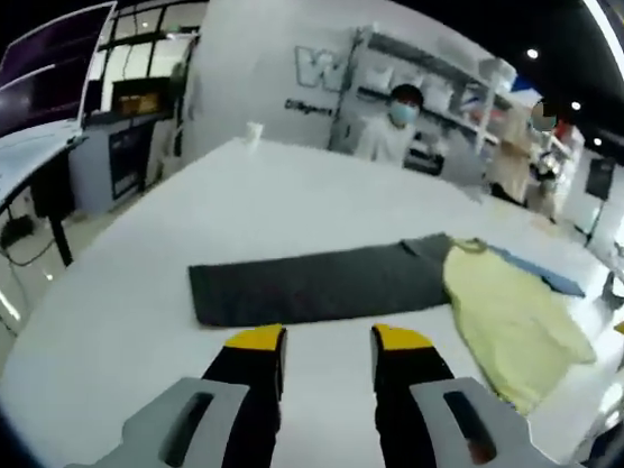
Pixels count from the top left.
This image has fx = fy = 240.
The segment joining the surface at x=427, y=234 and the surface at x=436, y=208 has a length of 22.7 centimetres.
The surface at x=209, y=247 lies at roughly 29.2 centimetres from the camera.
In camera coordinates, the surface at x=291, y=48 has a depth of 199.5 centimetres.
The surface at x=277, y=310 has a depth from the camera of 23.1 centimetres.
